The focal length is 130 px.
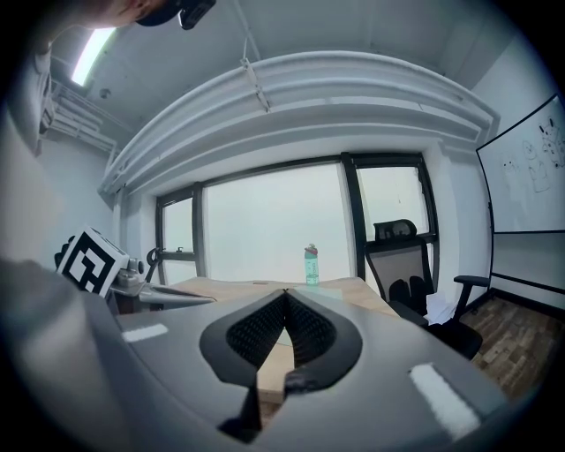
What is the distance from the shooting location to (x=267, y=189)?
1320 mm

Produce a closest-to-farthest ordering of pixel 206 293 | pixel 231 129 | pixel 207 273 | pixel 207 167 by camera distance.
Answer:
1. pixel 206 293
2. pixel 231 129
3. pixel 207 167
4. pixel 207 273

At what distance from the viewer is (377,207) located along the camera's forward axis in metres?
1.056

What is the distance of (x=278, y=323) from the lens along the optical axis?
0.090m

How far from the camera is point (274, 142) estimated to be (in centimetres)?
97.5

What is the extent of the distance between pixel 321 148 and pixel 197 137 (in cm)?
112.8

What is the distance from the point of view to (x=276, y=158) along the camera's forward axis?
1.170 meters

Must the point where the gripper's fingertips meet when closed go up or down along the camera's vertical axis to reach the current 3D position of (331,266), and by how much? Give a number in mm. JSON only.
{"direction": "down", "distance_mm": 337}

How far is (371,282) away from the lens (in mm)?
990

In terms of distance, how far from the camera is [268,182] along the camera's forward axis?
1.327 metres

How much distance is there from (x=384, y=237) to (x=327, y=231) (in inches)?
18.78

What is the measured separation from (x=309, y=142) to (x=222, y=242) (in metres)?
1.309

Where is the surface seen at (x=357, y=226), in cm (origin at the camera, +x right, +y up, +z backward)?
(61.0, -2.9, -104.2)

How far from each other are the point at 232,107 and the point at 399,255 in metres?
1.557

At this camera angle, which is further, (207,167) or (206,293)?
(207,167)

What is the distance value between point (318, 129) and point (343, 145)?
259 mm

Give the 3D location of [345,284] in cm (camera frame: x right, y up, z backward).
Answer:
(36.9, -37.5, -72.3)

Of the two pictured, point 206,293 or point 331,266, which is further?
point 331,266

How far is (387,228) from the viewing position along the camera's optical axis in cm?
82.7

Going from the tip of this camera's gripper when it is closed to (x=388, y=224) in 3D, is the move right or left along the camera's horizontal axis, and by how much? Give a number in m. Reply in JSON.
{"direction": "right", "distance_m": 0.772}

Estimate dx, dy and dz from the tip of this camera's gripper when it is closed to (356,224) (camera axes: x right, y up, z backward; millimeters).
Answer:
(610, 39, -939)

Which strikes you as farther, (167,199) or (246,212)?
(167,199)

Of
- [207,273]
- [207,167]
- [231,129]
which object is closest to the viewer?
[231,129]

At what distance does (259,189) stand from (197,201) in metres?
0.783

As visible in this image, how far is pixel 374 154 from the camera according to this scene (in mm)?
1052

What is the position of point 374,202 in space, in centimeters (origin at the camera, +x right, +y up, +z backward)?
(81.4, 18.5, -106.4)

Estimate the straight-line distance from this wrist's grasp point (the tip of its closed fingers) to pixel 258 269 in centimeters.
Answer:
126.4
